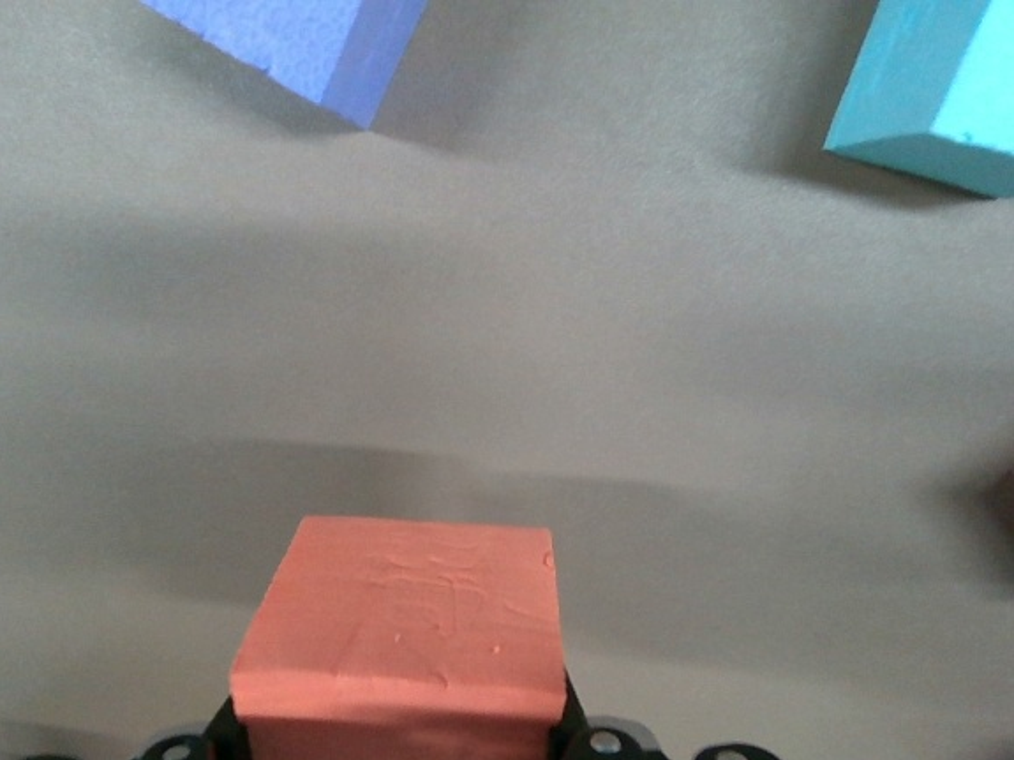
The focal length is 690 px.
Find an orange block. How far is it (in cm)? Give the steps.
Pixel: (397, 678)
Edges: (231, 681), (563, 681)
Apparent span = 563 − 231 = 332 px
Real span ≈ 5.8 cm
Distance = focal length × real span / apparent span = 690 × 5.8 / 332 = 12.1 cm
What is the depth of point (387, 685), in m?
0.117
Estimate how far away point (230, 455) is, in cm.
25.8
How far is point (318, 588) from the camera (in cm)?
14.1
